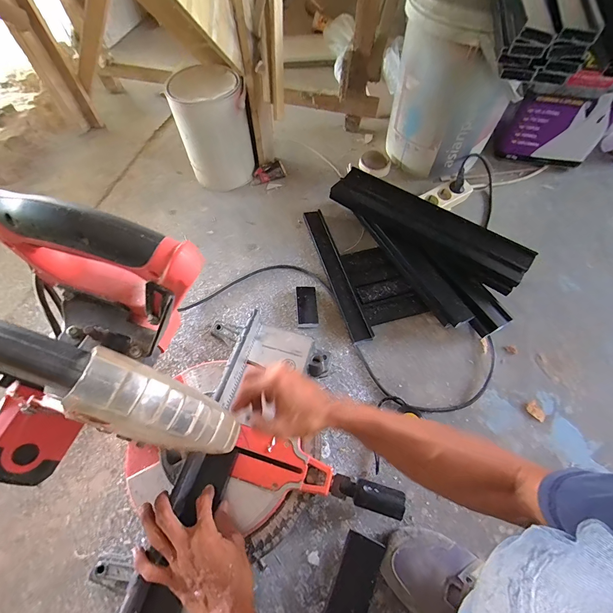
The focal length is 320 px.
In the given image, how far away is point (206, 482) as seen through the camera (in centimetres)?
46.1

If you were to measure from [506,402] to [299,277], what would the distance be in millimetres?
486

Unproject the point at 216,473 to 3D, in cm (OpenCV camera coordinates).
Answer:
(-13.3, 24.7, 47.4)

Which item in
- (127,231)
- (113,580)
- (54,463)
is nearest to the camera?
(127,231)

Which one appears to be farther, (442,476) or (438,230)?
(438,230)

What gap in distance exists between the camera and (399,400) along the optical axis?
595 mm

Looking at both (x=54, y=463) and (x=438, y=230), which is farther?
(x=438, y=230)

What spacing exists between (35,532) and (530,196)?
1274mm

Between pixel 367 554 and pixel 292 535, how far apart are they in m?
0.175

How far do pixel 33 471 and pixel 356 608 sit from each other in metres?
0.405

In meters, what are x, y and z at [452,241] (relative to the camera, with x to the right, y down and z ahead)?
(0.312, -0.139, 0.687)

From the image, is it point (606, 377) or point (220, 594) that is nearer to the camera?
point (220, 594)

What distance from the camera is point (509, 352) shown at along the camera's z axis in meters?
0.647

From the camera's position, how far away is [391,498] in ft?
1.577

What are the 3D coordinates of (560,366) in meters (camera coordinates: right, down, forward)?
(0.501, 0.118, 0.634)

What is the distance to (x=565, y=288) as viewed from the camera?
712mm

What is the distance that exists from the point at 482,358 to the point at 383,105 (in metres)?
0.863

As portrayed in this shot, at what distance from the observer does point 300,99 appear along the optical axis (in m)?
0.934

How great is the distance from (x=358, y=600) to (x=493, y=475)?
0.205 metres

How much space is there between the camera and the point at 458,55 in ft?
2.068

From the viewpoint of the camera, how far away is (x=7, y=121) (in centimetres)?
87.9

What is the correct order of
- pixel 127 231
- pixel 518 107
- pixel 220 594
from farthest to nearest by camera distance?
pixel 518 107
pixel 220 594
pixel 127 231

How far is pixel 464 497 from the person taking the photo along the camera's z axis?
36.5 cm
